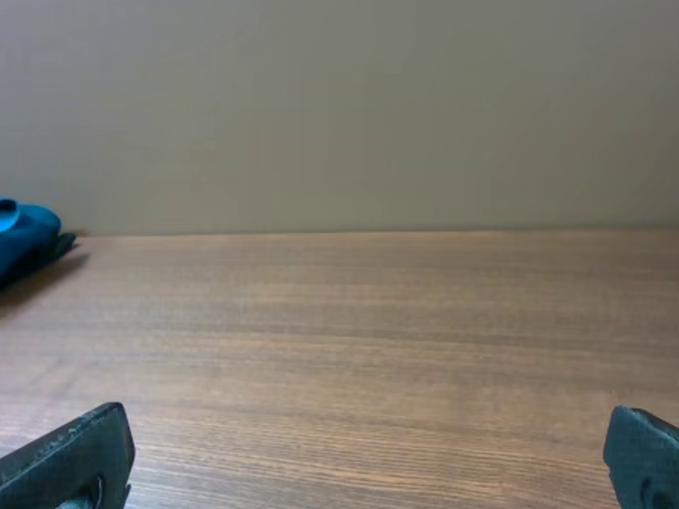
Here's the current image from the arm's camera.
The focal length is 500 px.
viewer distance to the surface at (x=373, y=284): 52.4 centimetres
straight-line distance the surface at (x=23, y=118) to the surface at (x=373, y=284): 55.3 centimetres
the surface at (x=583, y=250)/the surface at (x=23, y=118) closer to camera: The surface at (x=583, y=250)
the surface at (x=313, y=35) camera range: 55.2 centimetres
